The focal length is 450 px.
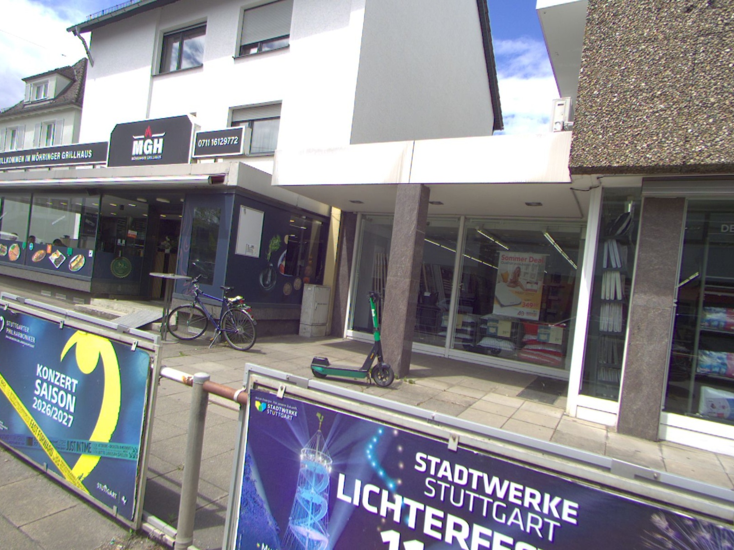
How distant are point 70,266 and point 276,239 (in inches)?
217

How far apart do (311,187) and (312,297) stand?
8.78 feet

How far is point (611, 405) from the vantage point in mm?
5645

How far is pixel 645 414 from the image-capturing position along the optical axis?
5.27m

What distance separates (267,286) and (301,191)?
6.34ft

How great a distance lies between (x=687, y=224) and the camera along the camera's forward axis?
5.49m

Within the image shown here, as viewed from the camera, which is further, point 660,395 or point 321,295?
point 321,295

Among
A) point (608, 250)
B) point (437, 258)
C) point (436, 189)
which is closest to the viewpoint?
point (608, 250)

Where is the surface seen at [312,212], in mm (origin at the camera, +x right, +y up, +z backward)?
(-1218, 1335, -10009)

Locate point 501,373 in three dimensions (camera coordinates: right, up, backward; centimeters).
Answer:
(241, -171, -819)

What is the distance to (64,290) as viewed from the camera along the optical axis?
10848 mm

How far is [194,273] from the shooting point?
8508 mm

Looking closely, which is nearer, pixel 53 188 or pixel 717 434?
pixel 717 434

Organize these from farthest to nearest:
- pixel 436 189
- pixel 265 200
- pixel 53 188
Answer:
pixel 53 188 → pixel 265 200 → pixel 436 189

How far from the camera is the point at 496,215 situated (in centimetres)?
870

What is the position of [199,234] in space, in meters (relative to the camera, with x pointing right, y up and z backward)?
(-3.16, 0.73, -8.43)

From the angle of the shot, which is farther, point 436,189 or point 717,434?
point 436,189

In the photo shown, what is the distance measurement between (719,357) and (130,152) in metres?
11.0

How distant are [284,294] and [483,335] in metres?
4.24

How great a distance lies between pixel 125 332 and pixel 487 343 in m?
6.88

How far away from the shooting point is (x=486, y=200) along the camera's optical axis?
753 cm

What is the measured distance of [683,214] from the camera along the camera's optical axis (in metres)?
5.24

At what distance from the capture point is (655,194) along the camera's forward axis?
523 cm
